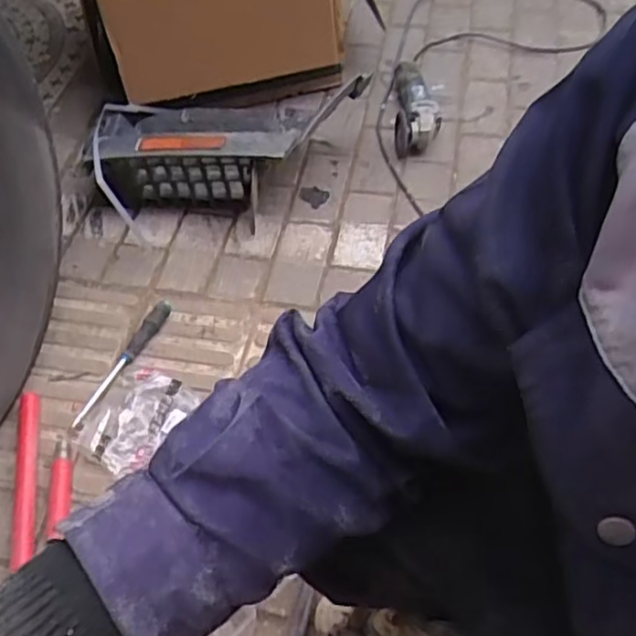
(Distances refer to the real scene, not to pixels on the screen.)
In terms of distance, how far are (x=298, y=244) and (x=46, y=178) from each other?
43.2 centimetres

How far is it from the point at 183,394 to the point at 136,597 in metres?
0.740

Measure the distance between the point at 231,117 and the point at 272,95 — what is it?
4.60 inches

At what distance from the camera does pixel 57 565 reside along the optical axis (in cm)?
30.2

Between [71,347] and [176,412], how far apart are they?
0.257 metres

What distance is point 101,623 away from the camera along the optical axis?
0.296 m

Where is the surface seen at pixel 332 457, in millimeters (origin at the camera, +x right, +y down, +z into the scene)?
(7, 72, 350)

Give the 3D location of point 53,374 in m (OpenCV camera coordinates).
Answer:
(-0.428, 0.091, 1.099)

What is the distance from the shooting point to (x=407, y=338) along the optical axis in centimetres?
34.0

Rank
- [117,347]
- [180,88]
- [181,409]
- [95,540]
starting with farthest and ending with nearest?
[180,88] > [117,347] > [181,409] > [95,540]

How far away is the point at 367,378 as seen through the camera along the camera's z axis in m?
0.359

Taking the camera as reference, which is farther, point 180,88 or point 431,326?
point 180,88

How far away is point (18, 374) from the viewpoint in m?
1.066

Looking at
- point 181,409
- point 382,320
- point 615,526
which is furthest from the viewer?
point 181,409

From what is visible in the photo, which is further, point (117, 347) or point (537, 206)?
point (117, 347)

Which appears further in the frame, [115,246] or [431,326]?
[115,246]

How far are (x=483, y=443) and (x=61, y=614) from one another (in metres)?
0.221

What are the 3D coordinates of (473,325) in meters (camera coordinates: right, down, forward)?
(0.071, 0.004, 0.311)

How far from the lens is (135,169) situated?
1219mm

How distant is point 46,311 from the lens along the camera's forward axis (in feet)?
3.701

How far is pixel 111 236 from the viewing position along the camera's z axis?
1.296 metres

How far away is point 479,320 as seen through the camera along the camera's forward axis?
12.12 inches

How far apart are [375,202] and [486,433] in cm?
94.1
